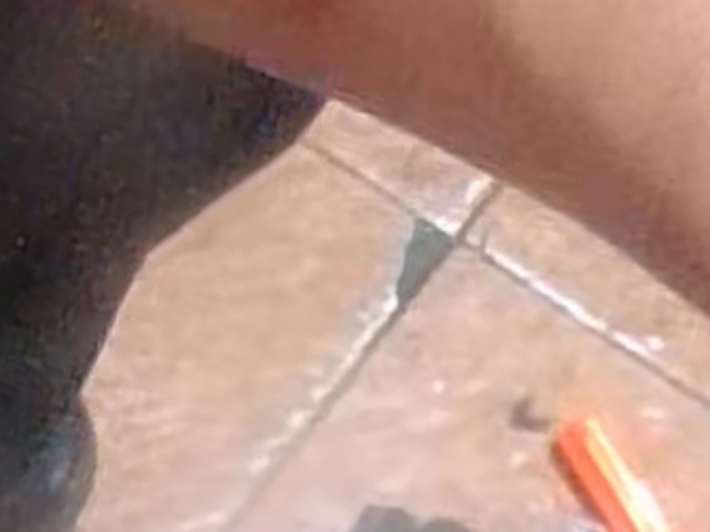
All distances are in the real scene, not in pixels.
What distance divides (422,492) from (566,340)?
10.5 centimetres

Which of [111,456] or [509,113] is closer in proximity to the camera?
[509,113]

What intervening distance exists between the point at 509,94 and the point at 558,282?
0.56m

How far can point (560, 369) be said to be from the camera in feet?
2.46

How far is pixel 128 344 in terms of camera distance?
2.334 ft

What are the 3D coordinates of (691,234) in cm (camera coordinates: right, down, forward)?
(4.0, -0.4, 19.9)

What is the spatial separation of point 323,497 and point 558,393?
0.395 ft

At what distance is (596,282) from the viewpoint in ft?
2.54

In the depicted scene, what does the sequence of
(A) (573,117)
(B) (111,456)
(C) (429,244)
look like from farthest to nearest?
(C) (429,244) → (B) (111,456) → (A) (573,117)

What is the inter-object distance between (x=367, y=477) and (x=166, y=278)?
12.8 centimetres

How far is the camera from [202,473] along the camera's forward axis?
0.70m

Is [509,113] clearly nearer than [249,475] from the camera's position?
Yes

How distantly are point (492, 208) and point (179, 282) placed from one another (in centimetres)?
15.8

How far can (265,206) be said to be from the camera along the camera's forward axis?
0.77 metres

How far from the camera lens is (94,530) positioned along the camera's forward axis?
674 millimetres

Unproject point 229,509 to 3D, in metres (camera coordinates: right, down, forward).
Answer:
(-0.054, 0.105, 0.691)

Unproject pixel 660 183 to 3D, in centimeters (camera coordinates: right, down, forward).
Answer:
(3.6, -1.0, 20.0)

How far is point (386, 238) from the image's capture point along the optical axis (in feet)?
2.52

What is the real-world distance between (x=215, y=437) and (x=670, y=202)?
0.52 meters

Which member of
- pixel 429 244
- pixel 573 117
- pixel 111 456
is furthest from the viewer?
pixel 429 244

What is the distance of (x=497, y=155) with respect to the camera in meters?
0.24

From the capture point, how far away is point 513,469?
0.72 m
